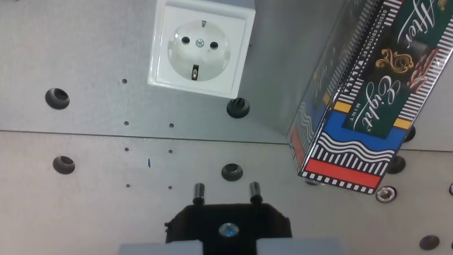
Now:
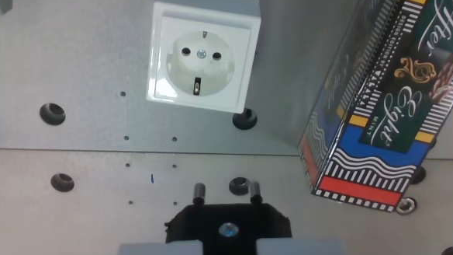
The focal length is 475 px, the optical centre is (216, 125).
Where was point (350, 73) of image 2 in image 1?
[336, 64]
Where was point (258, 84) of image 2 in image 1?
[251, 74]
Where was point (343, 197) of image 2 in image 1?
[327, 179]
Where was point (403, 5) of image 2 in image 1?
[385, 0]
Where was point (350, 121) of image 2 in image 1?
[335, 107]
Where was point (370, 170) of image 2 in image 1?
[352, 154]
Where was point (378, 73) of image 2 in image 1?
[361, 63]
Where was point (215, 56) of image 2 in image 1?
[212, 45]
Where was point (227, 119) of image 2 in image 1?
[222, 107]
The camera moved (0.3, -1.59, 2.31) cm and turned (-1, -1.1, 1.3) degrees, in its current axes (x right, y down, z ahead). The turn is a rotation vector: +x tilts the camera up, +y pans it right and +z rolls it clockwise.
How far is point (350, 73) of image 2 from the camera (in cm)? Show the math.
Match in image 1: (336, 64)
Lens distortion: small
With the camera's turn undone = (336, 64) rotated by (1, 1.1, -1.3) degrees = (345, 52)
Disparity in y = 52 - 73 = -21 px
Pixels from centre = 52 - 125 = -73 px
Depth = (focal length * move down - pixels from centre * move ahead) / disparity = (475 * (-1.59) - (-73) * 2.31) / (-21) = (-755.25 - (-168.63)) / (-21) = -586.62 / (-21) = 27.9 cm
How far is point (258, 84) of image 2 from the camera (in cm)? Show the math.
Match in image 1: (251, 74)
Lens distortion: small
With the camera's turn undone = (251, 74) rotated by (1, 1.1, -1.3) degrees = (259, 65)
Disparity in y = 65 - 84 = -19 px
Pixels from centre = 65 - 125 = -60 px
Depth = (focal length * move down - pixels from centre * move ahead) / disparity = (475 * (-1.59) - (-60) * 2.31) / (-19) = (-755.25 - (-138.6)) / (-19) = -616.65 / (-19) = 32.5 cm
